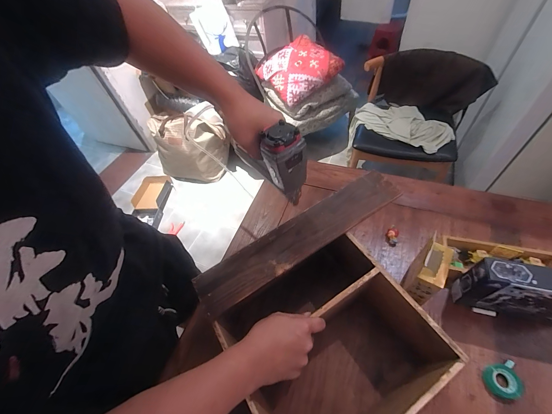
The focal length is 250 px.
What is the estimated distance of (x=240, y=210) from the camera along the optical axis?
1732mm

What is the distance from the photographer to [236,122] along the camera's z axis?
38.6 cm

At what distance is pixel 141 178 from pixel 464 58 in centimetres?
223.2

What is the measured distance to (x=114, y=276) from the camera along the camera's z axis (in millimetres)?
362

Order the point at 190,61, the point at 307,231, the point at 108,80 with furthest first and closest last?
1. the point at 108,80
2. the point at 307,231
3. the point at 190,61

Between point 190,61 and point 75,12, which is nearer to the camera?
point 75,12

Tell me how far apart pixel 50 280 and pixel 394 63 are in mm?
1690

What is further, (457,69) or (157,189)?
(157,189)

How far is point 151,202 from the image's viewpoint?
1.78 metres

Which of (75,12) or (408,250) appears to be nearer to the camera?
(75,12)

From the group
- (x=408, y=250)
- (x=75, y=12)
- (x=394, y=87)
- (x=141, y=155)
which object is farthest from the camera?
(x=141, y=155)

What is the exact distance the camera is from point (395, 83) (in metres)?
1.42

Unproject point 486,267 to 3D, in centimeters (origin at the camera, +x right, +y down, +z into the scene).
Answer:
(37.8, 10.9, 44.8)

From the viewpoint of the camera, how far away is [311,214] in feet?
1.63

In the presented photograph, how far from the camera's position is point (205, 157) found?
1856mm

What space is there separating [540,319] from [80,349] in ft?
2.58

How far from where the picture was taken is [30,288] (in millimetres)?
242

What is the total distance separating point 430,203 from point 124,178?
2.13 metres

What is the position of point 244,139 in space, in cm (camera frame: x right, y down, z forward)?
(-5.0, -10.7, 39.8)

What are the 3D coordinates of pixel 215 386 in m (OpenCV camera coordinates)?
(-0.072, 0.212, 0.294)

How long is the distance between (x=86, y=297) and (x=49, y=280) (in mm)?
58

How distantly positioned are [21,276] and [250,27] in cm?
198.1

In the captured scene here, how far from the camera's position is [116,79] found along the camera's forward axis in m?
1.75
